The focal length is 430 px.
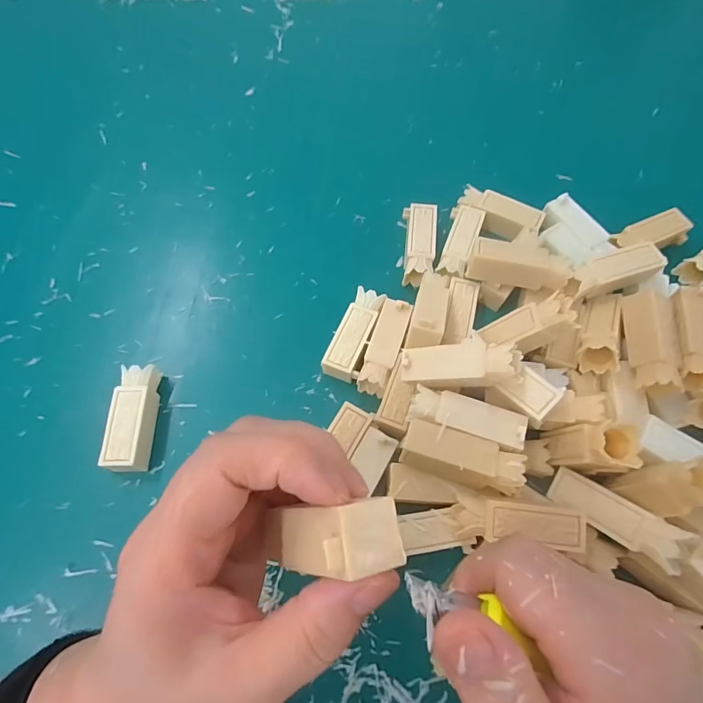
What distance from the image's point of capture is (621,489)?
22.6cm

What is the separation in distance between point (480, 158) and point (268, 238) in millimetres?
191

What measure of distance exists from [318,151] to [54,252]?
0.219 metres

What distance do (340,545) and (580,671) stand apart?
73 mm

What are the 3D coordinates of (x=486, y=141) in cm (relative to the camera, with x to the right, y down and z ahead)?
(11.6, -18.2, 36.8)

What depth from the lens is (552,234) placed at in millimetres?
302

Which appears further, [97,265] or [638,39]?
[638,39]

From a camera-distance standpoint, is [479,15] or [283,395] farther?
[479,15]

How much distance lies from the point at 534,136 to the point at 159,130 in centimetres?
32.7

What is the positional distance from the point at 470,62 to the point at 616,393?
34.4cm

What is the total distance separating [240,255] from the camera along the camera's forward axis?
0.316 meters

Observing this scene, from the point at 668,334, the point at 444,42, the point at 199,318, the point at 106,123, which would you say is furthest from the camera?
the point at 444,42

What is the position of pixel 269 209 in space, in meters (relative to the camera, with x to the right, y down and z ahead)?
(-0.064, -0.112, 0.335)

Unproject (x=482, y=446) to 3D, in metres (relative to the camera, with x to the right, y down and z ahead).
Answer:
(0.068, 0.049, 0.222)

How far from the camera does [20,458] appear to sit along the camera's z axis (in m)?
0.255

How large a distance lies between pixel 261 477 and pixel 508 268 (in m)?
0.217

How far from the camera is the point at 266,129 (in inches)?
14.53

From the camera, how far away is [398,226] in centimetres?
32.9

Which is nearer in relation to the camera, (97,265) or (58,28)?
(97,265)

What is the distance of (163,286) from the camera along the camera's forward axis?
0.999 feet

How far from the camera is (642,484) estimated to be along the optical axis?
215mm

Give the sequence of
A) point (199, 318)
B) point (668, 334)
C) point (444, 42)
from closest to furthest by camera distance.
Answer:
point (668, 334)
point (199, 318)
point (444, 42)

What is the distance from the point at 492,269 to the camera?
0.274 m
